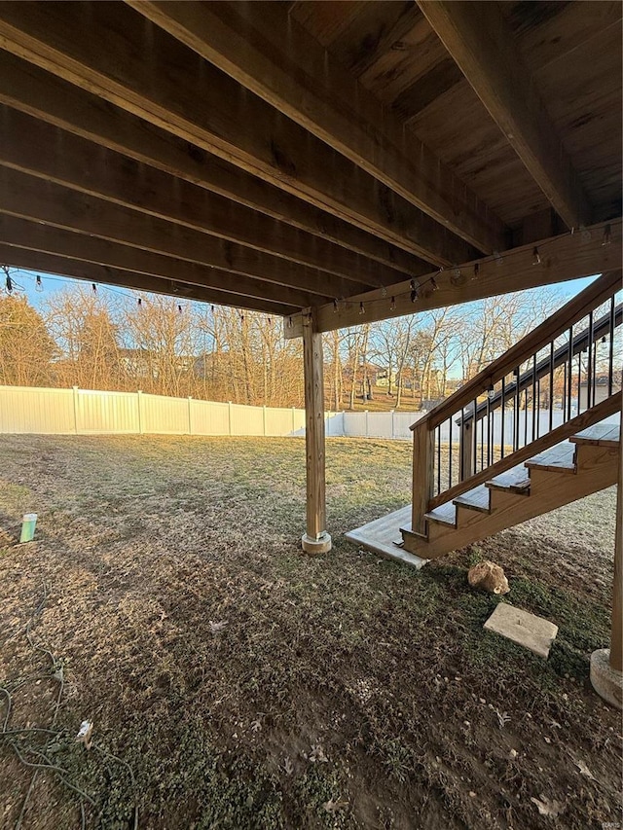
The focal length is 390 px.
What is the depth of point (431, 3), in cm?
111.5
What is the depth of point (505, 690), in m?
1.966
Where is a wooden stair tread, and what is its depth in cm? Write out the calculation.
Position in the image: (555, 458)
Edge pixels: (526, 464), (574, 453)
Apparent size = sqrt((574 - 526)^2 + (464 - 453)^2) = 49 px
Actual size: about 31.1 cm
Depth = focal length * actual size / apparent size = 390 * 31.1 / 49 = 247.5 cm
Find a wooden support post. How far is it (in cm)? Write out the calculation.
Position in the image: (313, 438)
Edge pixels: (311, 311), (317, 553)
Apparent size = sqrt((317 - 311)^2 + (553 - 311)^2) = 242 px
Actual size: about 201.4 cm
Depth = focal length * actual size / apparent size = 390 * 201.4 / 242 = 324.6 cm
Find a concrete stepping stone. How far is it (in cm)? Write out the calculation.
Position in the image: (523, 629)
Edge pixels: (492, 614), (553, 641)
Apparent size = sqrt((553 - 492)^2 + (641 - 614)^2) = 67 px
Actual size: about 39.9 cm
Depth = focal length * actual size / apparent size = 390 * 39.9 / 67 = 232.3 cm
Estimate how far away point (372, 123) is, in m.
1.517
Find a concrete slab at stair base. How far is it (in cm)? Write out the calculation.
Position in the image: (386, 537)
Edge pixels: (349, 530), (426, 560)
Apparent size = sqrt((426 - 349)^2 + (560 - 530)^2) = 83 px
Actual size: about 73.9 cm
Depth = focal length * actual size / apparent size = 390 * 73.9 / 83 = 347.2 cm
